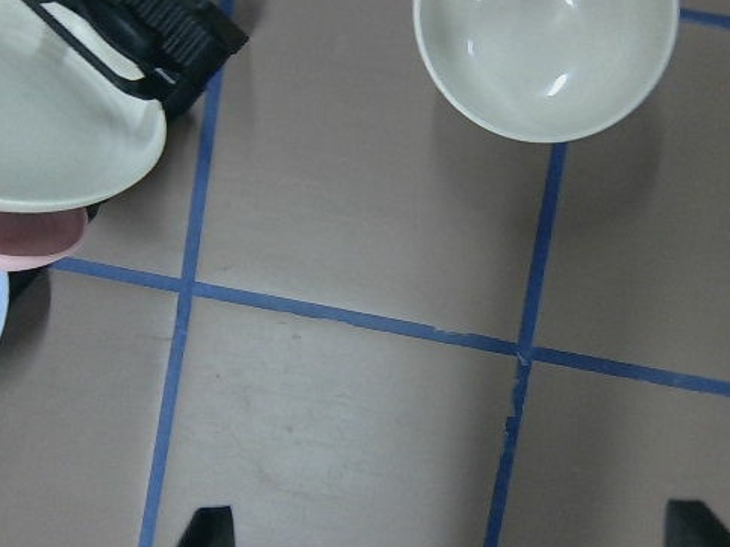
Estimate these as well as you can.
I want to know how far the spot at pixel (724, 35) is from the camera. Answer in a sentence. Looking through the camera, the spot at pixel (724, 35) is about 18.0 in away.
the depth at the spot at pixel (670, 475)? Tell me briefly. The depth at the spot at pixel (670, 475) is 18.8 in.
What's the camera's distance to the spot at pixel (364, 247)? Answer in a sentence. The spot at pixel (364, 247) is at a depth of 19.2 in.
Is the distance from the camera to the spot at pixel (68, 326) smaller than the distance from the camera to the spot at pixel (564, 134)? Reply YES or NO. NO
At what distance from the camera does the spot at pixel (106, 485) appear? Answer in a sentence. The camera sees the spot at pixel (106, 485) at a depth of 20.3 in.
